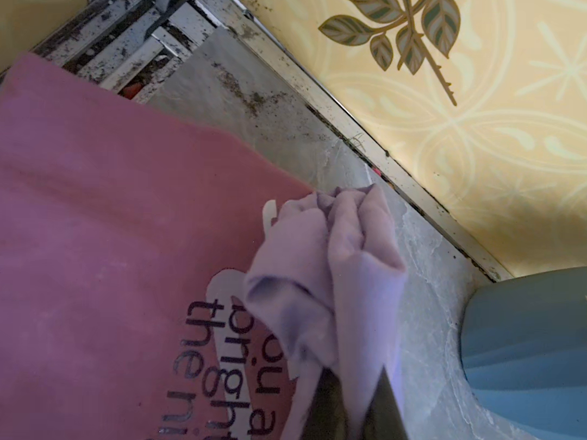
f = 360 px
How much distance separates the camera from the spot at pixel (184,64)? 0.248 m
How much distance separates the camera from the mauve t-shirt located at (48,280)? 0.179 m
How much distance separates the camera from the spot at pixel (490,27)? 0.202 m
How much distance separates the camera from the spot at pixel (401,112)? 0.297 m
How much distance separates the camera from the spot at pixel (510,183)? 0.298 m
